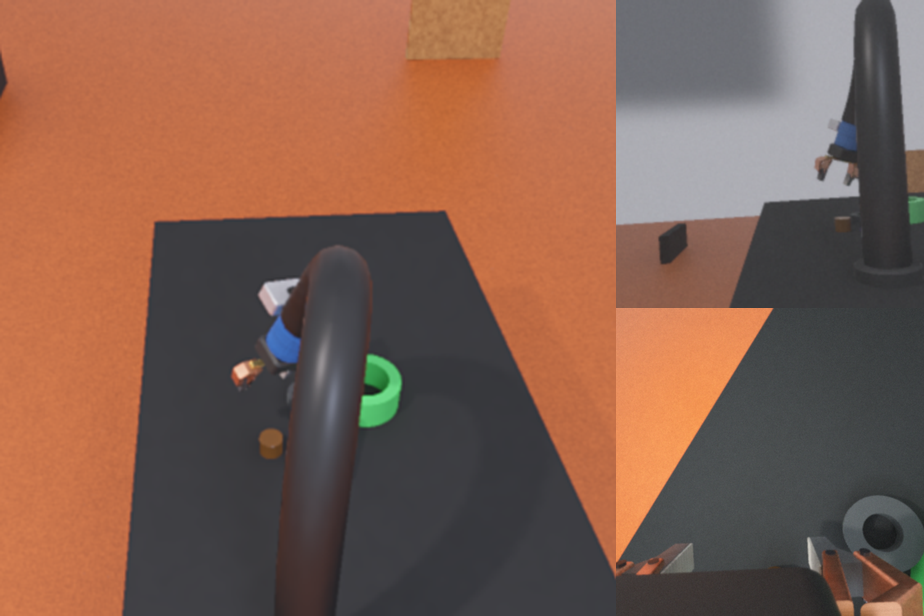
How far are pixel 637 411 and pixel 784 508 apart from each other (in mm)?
1505

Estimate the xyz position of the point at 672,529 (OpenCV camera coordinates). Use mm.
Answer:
(-126, 87, 248)

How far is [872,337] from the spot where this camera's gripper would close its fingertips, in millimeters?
294

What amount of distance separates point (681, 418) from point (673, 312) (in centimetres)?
107.1

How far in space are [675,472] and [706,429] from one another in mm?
75

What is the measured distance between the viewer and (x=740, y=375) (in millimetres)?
295

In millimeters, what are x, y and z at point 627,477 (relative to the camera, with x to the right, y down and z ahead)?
(-860, 95, 1168)

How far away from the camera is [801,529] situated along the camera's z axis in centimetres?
20.1

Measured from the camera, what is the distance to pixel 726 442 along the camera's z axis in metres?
0.265

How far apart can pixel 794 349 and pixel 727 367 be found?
106.4cm

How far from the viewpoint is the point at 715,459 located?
261mm

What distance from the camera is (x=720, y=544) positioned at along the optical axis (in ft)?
0.732

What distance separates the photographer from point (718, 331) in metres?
1.341

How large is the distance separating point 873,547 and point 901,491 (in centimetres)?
6.1

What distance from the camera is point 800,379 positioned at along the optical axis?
260mm

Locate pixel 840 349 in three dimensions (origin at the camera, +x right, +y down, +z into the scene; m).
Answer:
(0.096, -0.153, 0.256)

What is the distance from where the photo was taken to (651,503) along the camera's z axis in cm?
105.4

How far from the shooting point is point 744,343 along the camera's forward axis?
122.9 centimetres

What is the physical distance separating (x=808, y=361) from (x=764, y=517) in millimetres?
218
